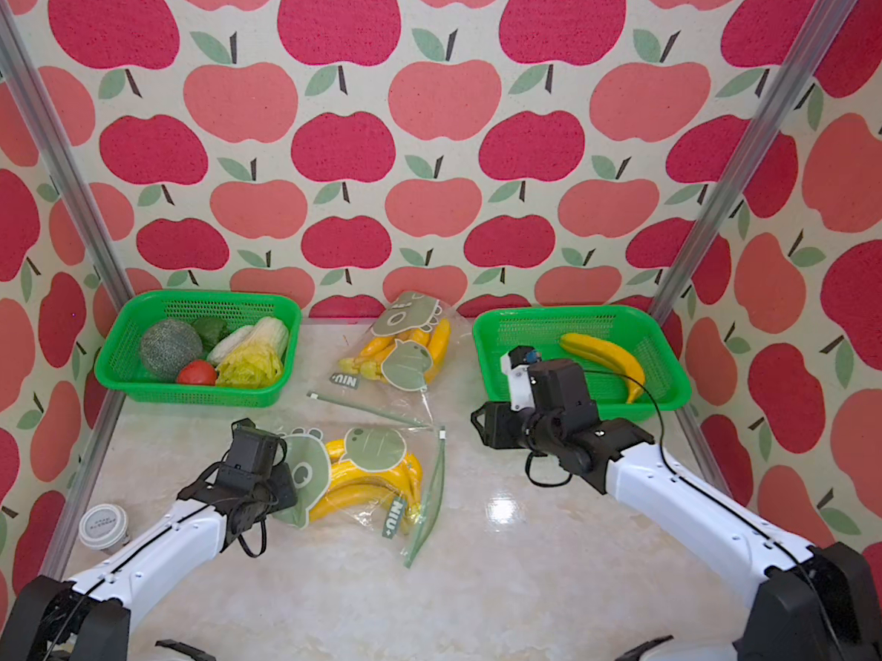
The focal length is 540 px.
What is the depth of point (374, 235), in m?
1.109
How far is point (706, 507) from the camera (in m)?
0.507
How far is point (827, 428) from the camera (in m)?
0.793
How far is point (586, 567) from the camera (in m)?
0.888
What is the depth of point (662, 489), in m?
0.538
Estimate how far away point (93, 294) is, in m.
1.111
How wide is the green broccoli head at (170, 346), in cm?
11.4
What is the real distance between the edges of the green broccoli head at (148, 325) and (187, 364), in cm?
10.4
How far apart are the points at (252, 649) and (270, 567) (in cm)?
12.3
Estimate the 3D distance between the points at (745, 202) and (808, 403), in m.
0.388
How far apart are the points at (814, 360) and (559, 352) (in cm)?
42.9
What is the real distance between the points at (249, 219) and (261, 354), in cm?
26.9
